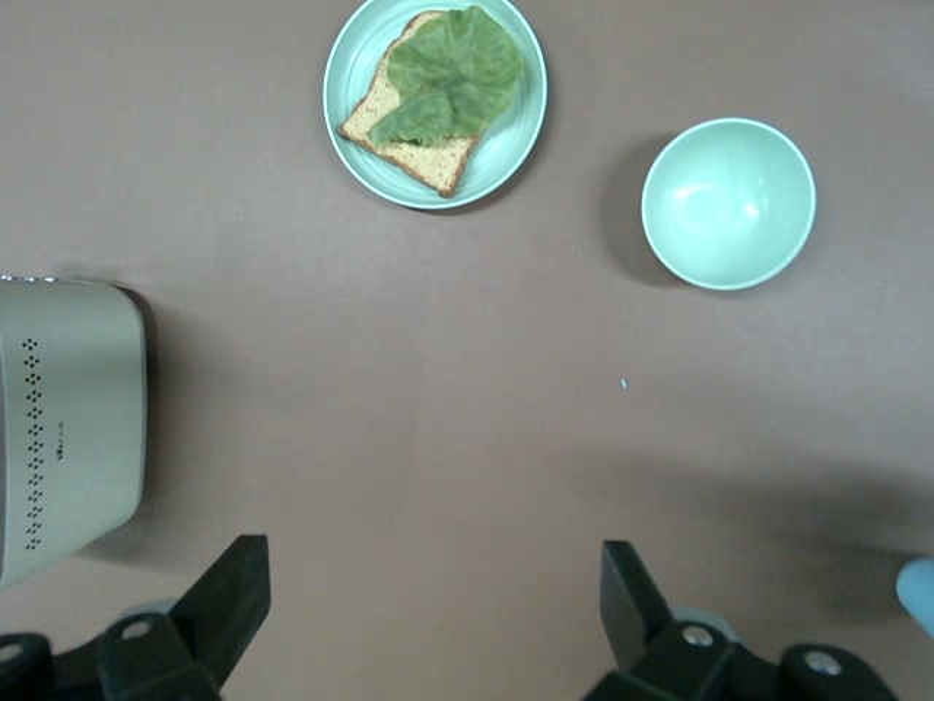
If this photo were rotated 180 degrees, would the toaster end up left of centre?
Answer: No.
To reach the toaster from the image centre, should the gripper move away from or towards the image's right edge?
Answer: Away from.
